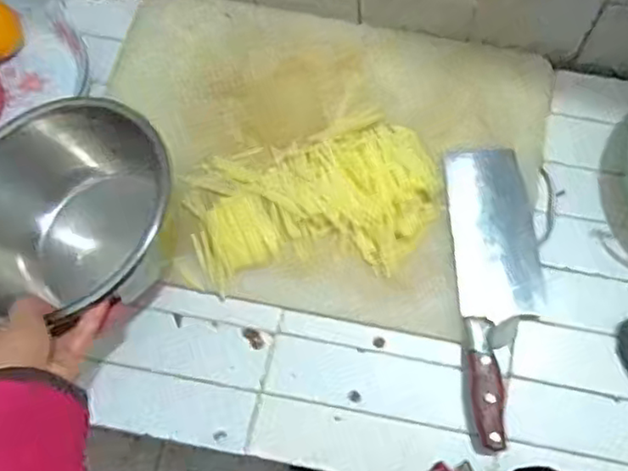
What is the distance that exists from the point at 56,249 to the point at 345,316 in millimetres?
298

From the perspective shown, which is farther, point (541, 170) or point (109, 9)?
point (109, 9)

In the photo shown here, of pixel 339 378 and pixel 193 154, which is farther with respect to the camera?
pixel 193 154

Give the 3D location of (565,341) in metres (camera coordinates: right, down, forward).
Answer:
(0.256, 0.108, 0.625)

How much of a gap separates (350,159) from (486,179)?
0.146 m

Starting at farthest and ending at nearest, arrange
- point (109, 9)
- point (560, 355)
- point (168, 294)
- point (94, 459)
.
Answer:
point (94, 459) → point (109, 9) → point (168, 294) → point (560, 355)

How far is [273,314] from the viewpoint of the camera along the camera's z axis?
66.1 cm

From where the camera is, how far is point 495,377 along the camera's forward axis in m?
0.599

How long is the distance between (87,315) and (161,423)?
16.3 cm

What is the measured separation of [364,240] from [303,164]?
0.336 ft

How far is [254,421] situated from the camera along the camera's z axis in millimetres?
638

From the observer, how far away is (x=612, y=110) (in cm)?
67.2

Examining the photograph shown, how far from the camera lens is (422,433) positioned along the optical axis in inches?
24.39

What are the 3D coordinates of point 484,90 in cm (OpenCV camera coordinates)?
(18.8, -16.1, 68.3)

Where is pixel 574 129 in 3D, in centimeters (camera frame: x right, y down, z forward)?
(29.1, -11.8, 67.8)

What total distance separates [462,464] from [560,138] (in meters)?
0.361

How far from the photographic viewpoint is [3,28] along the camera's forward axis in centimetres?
74.0

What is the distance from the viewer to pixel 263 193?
66.9cm

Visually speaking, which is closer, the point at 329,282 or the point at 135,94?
the point at 329,282

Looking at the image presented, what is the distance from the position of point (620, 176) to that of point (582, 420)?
10.18 inches

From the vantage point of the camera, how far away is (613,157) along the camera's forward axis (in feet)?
2.161

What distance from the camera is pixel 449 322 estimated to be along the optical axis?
2.065ft

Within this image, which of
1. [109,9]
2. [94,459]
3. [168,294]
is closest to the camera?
[168,294]
